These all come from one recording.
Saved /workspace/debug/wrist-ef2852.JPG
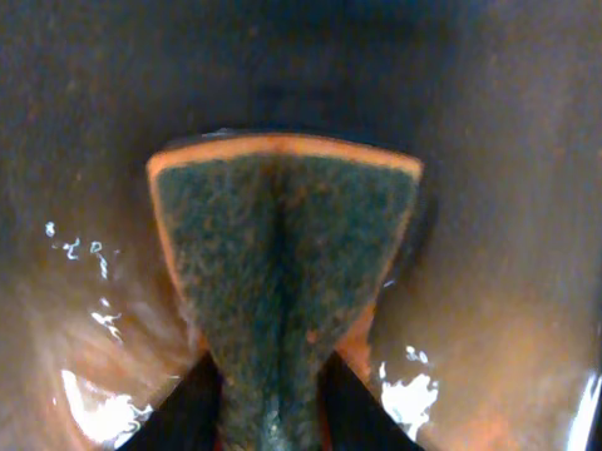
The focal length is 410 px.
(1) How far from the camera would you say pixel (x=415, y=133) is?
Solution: 95 mm.
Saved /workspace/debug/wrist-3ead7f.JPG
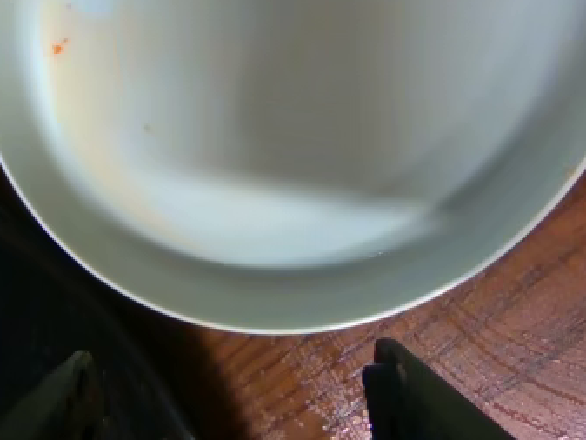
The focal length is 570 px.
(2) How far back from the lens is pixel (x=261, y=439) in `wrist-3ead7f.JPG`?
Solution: 189 mm.
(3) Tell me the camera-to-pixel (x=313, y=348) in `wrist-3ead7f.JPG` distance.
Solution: 182 mm.
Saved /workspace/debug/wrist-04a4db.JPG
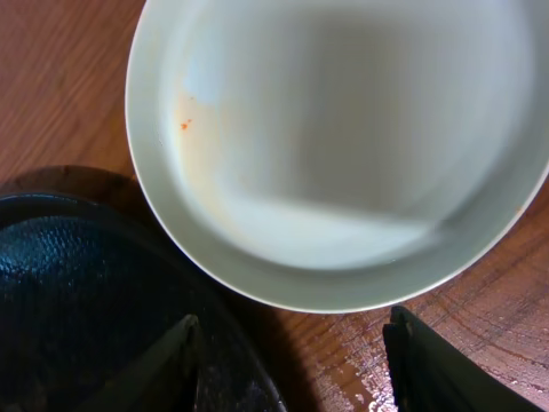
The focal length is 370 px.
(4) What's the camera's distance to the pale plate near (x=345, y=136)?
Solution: 173 mm.
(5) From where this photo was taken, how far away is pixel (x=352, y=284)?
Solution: 161 mm.
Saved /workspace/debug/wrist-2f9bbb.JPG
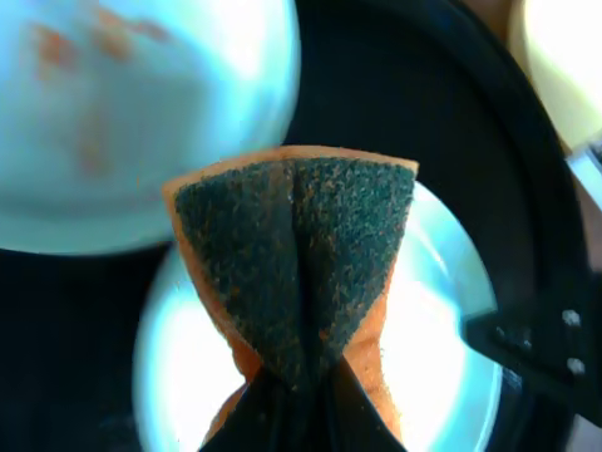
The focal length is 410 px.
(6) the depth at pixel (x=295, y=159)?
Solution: 79 mm.
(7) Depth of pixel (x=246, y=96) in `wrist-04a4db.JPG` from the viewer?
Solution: 188 mm.
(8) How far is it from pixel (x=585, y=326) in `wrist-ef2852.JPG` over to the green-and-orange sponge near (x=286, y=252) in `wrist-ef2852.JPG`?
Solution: 84 mm.
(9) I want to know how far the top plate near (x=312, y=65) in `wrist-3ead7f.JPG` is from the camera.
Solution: 170 mm.
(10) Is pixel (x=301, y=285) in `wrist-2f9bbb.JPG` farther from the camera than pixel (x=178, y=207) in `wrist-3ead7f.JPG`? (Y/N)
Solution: N.
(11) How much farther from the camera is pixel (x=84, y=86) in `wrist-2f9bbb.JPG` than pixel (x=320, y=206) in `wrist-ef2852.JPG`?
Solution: 84 mm.
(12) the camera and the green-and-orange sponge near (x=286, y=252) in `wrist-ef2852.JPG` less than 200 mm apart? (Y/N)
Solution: Y.
